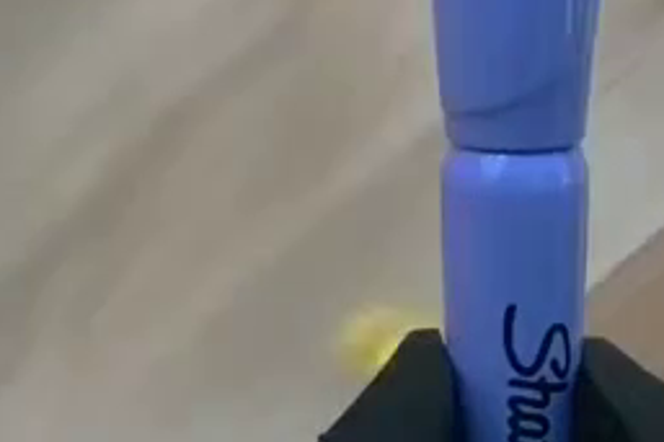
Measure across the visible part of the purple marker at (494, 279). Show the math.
Actual size ≈ 1.4 cm
Endpoints: (445, 279), (585, 279)
Apparent size = 585 − 445 = 140 px
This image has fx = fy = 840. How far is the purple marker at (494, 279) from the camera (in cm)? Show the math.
Depth = focal length × actual size ÷ apparent size = 840 × 1.4 ÷ 140 = 8.4 cm
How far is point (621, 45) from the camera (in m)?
0.15
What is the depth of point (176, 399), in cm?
14.7
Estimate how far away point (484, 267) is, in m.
0.08
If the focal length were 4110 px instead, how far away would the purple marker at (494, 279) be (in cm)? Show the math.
Depth = focal length × actual size ÷ apparent size = 4110 × 1.4 ÷ 140 = 41.1 cm
